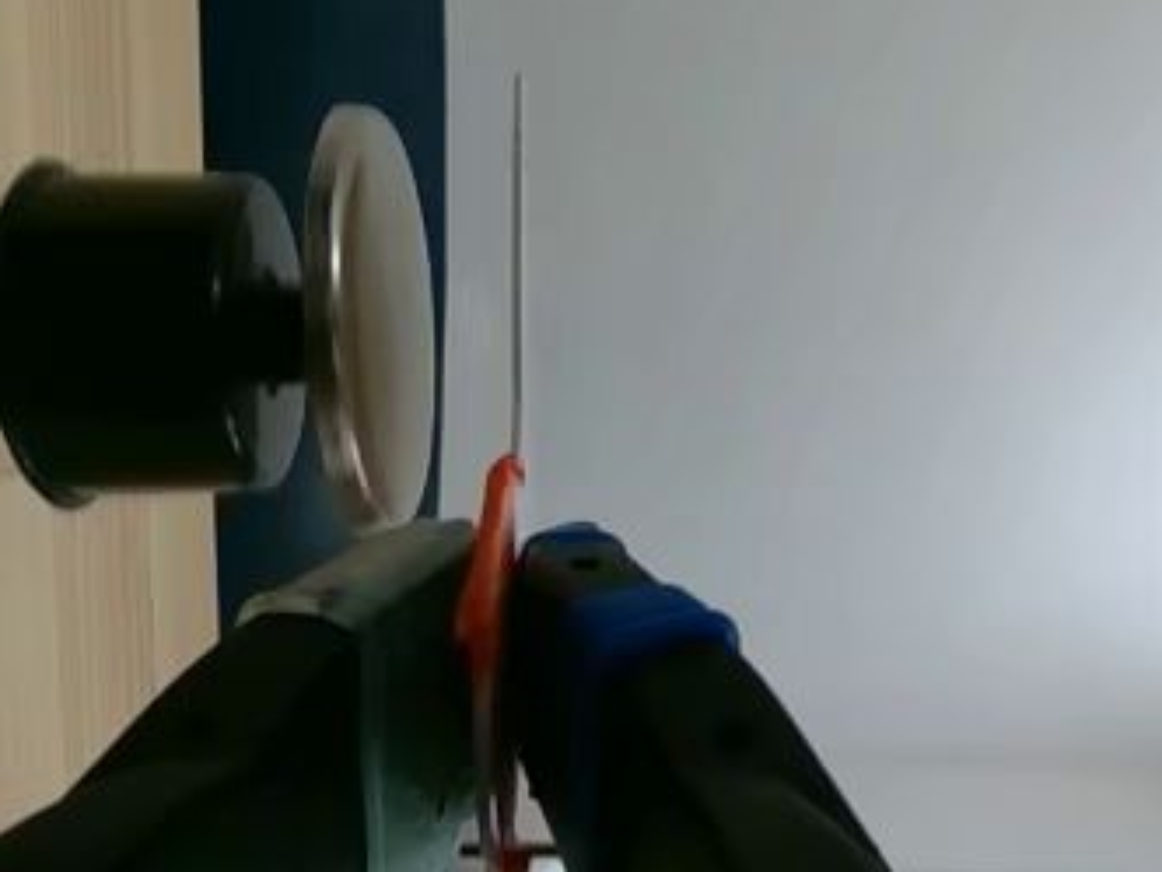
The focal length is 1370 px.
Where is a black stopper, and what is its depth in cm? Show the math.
Pixel: (141, 295)
Endpoints: (143, 176), (143, 488)
Span in pixels = 488 - 176 = 312 px
Physical span ≈ 3.4 cm
Distance from the camera = focal length · physical span / span in pixels = 1370 · 3.4 / 312 = 14.9 cm
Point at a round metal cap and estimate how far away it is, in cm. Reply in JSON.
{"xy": [369, 278], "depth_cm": 15.4}
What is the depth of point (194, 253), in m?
0.145
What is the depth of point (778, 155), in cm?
128.3
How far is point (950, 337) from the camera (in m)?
1.505
